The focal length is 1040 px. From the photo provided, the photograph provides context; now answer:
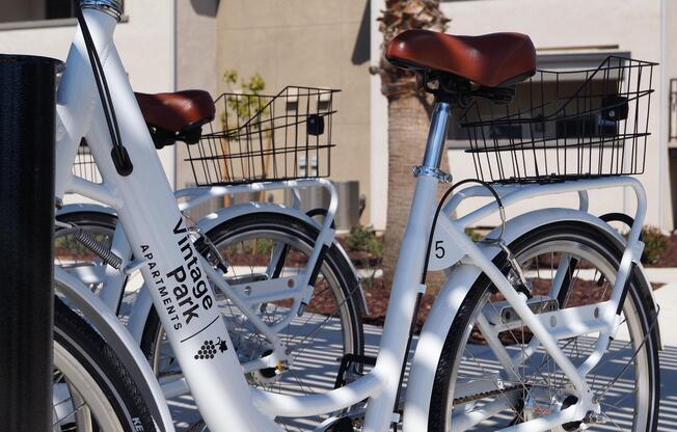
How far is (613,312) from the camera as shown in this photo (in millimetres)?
3150

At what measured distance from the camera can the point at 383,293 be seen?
797 centimetres

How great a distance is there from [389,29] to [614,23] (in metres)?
6.94

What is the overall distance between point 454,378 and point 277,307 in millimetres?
1792

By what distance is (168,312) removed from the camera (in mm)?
2221

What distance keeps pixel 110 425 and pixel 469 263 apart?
3.75 feet

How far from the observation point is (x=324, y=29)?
16266 millimetres

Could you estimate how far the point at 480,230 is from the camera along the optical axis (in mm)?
13375

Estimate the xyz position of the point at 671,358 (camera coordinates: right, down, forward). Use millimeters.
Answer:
(1874, 804, 5859)

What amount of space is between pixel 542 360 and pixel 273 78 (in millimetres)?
13898

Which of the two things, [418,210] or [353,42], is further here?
[353,42]

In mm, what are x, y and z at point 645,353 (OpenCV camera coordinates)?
(975, 437, 3305)

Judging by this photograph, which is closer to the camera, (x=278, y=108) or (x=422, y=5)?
(x=422, y=5)

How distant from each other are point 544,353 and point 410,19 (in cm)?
526

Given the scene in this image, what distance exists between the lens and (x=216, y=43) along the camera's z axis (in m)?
17.1

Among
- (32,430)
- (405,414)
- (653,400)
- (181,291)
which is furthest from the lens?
(653,400)

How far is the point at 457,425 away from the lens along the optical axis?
2.88 meters

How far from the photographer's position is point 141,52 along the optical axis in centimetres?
1634

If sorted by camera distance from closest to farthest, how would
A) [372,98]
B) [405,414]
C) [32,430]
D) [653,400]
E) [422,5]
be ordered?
[32,430]
[405,414]
[653,400]
[422,5]
[372,98]

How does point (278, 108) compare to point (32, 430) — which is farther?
point (278, 108)

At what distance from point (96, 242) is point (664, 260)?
10094 millimetres

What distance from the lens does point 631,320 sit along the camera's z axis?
10.8 feet

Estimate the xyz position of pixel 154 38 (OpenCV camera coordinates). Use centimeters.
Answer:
(-290, -278, 1634)
